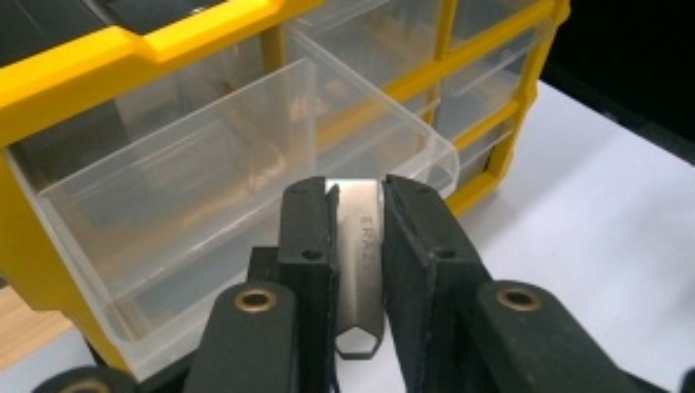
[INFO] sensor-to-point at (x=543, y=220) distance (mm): 525
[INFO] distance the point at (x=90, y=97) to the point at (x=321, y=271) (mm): 128
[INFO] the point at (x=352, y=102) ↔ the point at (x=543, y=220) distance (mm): 382
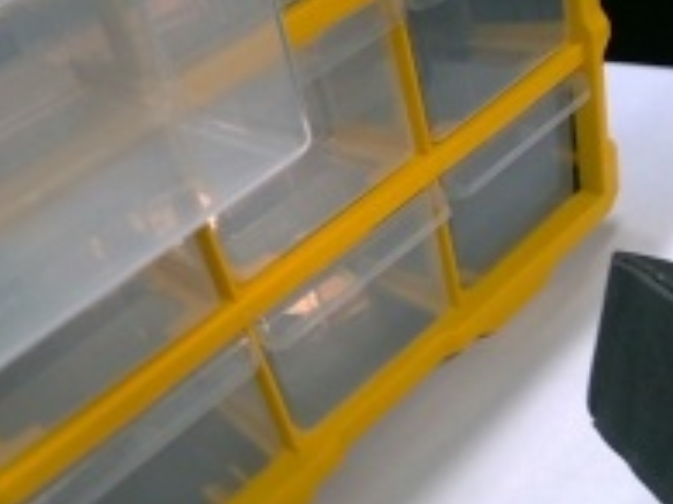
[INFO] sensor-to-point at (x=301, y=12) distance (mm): 289
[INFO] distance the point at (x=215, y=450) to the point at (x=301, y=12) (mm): 188
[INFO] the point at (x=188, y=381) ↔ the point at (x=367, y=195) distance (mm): 118
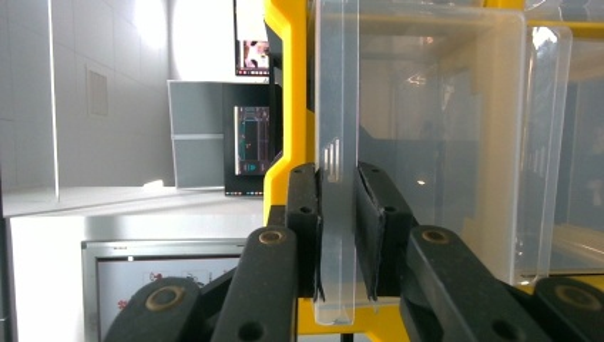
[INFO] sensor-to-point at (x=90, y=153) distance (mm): 2451
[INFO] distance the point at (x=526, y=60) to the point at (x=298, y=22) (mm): 85
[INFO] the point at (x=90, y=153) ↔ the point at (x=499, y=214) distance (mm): 2936
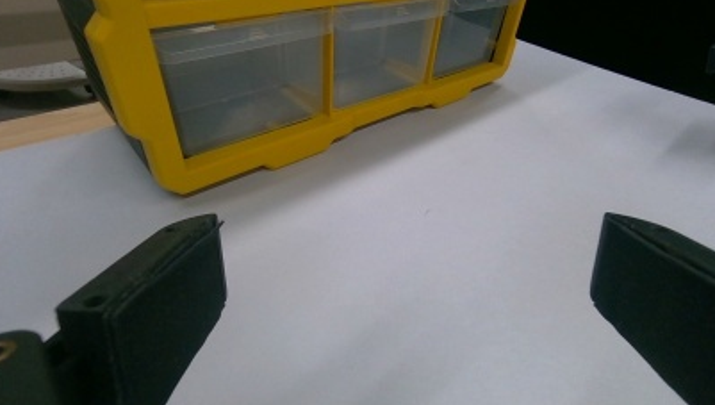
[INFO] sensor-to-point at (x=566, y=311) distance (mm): 212
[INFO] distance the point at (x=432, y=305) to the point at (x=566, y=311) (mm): 76
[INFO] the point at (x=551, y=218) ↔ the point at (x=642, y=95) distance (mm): 321
